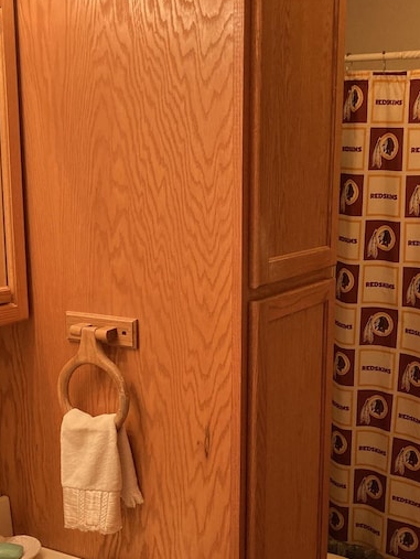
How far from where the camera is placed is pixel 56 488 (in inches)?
64.7

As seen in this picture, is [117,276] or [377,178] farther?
[377,178]

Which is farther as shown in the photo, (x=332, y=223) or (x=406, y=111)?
(x=406, y=111)

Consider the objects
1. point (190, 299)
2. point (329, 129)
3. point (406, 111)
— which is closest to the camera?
point (190, 299)

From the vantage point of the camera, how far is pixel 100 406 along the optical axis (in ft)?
5.12

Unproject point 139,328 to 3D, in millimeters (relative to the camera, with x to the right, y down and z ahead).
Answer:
(-136, 95, 1491)

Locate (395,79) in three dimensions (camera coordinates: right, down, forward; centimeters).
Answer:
(58, -62, 241)

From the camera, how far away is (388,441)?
2537 mm

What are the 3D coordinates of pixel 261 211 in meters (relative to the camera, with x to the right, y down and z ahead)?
(0.09, -0.12, 1.39)

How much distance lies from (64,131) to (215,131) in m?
0.33

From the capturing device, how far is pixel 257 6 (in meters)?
1.33

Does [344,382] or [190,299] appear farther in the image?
[344,382]

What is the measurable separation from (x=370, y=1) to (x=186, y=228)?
6.95 ft

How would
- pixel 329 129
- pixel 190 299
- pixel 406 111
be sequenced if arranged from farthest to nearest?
pixel 406 111, pixel 329 129, pixel 190 299

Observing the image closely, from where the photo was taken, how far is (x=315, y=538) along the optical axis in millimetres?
1779

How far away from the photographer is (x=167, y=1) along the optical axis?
1389 millimetres

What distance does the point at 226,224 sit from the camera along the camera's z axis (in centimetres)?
137

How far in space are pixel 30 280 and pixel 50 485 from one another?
17.6 inches

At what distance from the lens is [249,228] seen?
138 centimetres

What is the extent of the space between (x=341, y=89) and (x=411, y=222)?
809 mm

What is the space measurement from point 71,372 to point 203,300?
328 mm

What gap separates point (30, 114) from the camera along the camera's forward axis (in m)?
1.56

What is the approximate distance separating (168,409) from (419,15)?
222 centimetres
